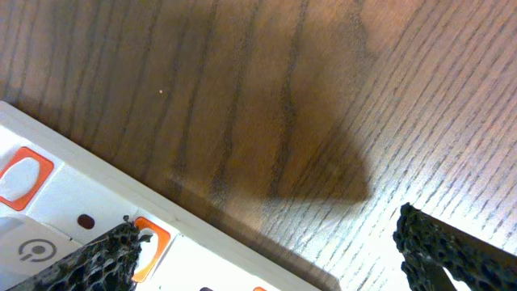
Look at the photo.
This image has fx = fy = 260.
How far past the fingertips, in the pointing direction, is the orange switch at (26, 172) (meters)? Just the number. 0.014
